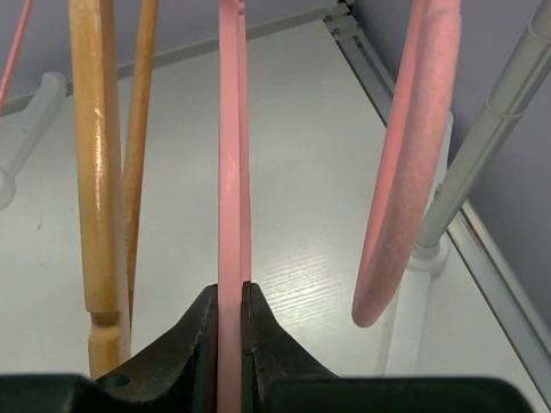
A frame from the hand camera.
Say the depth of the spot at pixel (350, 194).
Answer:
55.1 cm
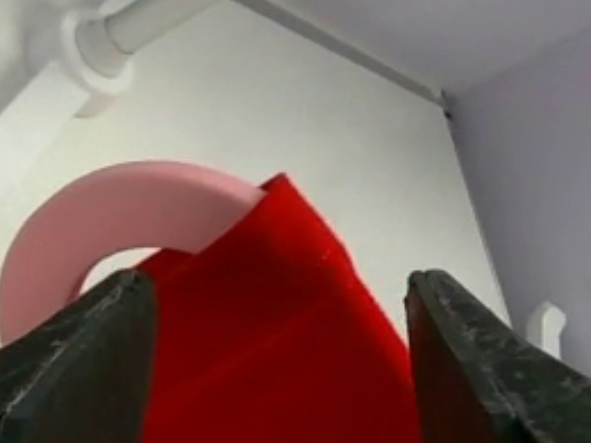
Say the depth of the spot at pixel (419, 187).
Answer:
83.2 cm
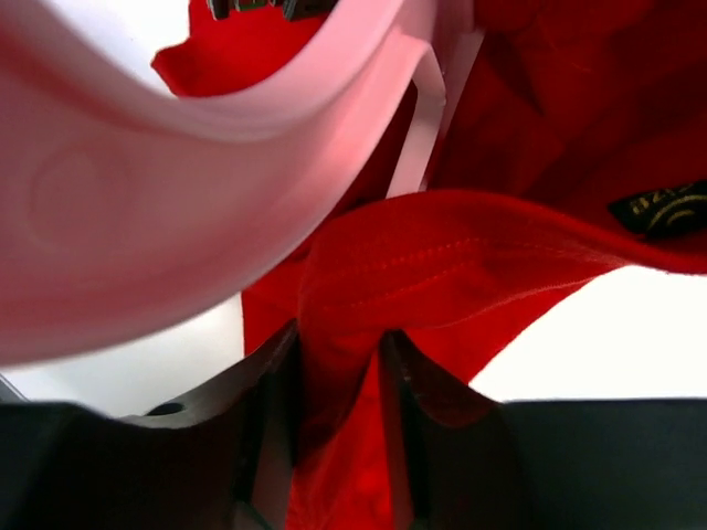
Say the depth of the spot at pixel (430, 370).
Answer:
9.4 cm
